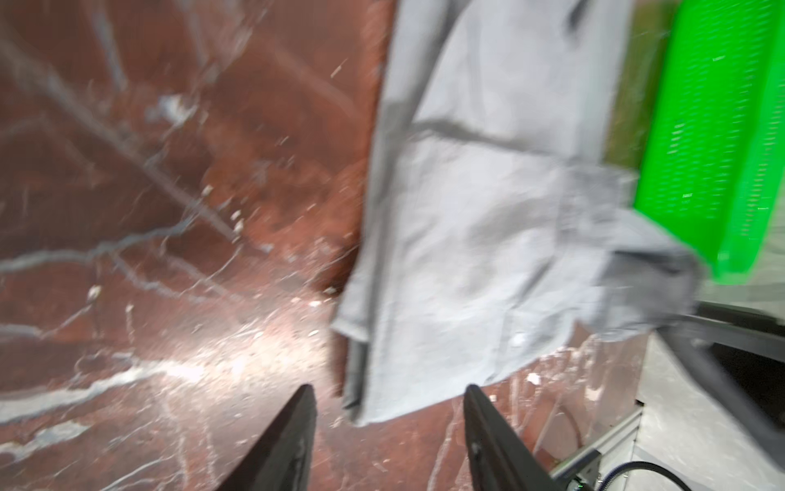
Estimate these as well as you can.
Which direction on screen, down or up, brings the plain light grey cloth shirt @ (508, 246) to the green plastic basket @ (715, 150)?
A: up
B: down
A
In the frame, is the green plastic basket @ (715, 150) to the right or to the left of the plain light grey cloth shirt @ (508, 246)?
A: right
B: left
A
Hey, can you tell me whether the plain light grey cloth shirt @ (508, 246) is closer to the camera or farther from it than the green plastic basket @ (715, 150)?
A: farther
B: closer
B
